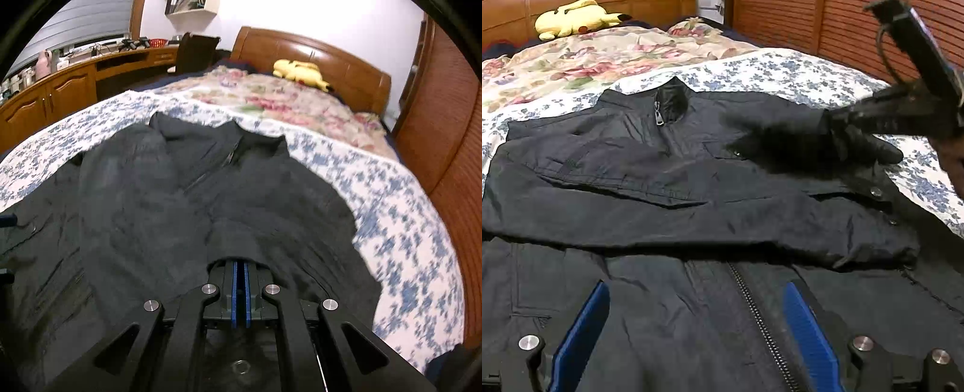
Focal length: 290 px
Tell me which of the black zip jacket at pixel 684,224 and pixel 497,74 is more distant from the lens.
pixel 497,74
How far is the yellow plush toy at pixel 575,17 from where the picture was taken?
117.1 cm
How far off is the rose-patterned quilt at pixel 588,57 from whoever took this picture?
95.8 cm
Now determine: pixel 809,385 or pixel 636,90, which is farther from the camera?
pixel 636,90
Quick one: depth of pixel 514,262?
20.1 cm
Find the distance between pixel 653,152 and the camera.
35.3 cm
